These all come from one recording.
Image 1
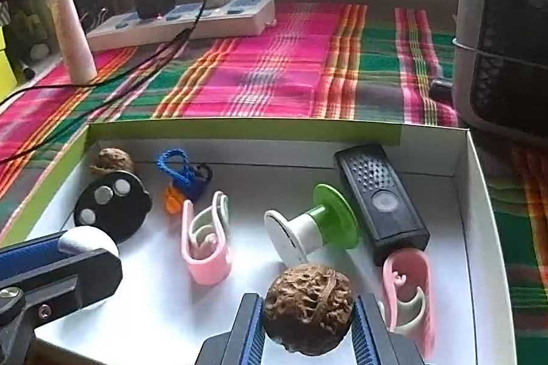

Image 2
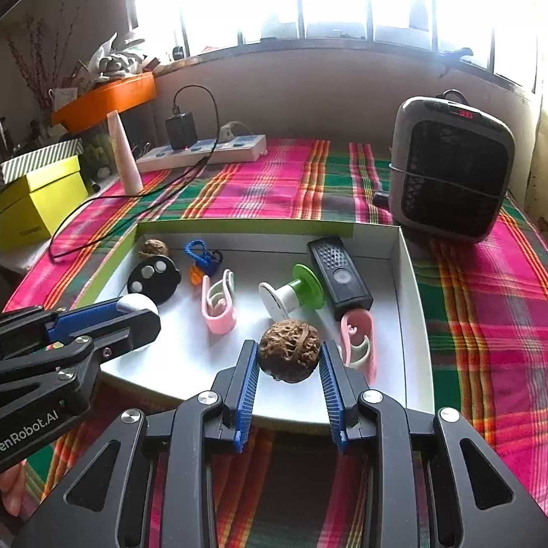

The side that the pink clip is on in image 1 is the right.
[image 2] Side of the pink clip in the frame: right.
